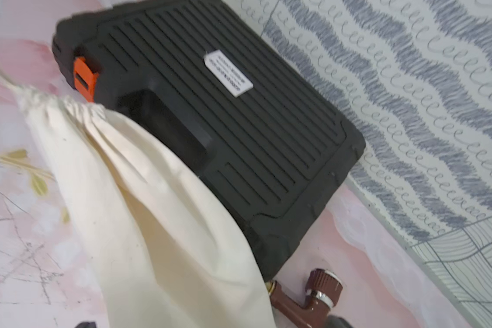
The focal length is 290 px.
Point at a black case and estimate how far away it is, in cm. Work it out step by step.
Location: (269, 145)
Opposite edges: (114, 7), (320, 212)
Span in pixels = √((320 - 114)² + (212 - 7)²) = 291 px
Actual span ≈ 35.2 cm
Distance from the camera = focal length · actual span / span in pixels = 290 · 35.2 / 291 = 35.1 cm
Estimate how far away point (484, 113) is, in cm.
34.8
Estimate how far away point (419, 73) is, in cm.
37.7
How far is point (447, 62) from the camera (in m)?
0.353
